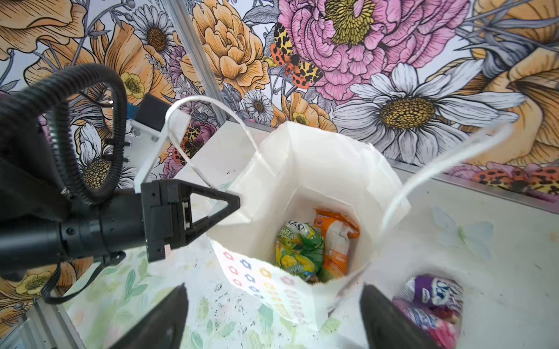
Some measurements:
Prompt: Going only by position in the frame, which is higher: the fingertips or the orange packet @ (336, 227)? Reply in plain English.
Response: The orange packet @ (336, 227) is higher in the frame.

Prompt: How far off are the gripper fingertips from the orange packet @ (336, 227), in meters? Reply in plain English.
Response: Straight-line range from the fingertips to the orange packet @ (336, 227): 0.310 m.

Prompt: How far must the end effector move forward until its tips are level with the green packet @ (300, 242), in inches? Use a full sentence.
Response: Moving straight along its axis, the tool tip reaches the level of the green packet @ (300, 242) after 9.2 in.

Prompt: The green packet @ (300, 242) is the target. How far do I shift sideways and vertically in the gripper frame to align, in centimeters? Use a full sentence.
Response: To line the gripper up with the green packet @ (300, 242) in its own frame, it should move 5.4 cm right and 18.1 cm down.

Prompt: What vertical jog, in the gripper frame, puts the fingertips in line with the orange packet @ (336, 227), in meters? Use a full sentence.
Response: The up/down move of the end effector in its own frame that lines it up with the orange packet @ (336, 227) is 0.152 m down.

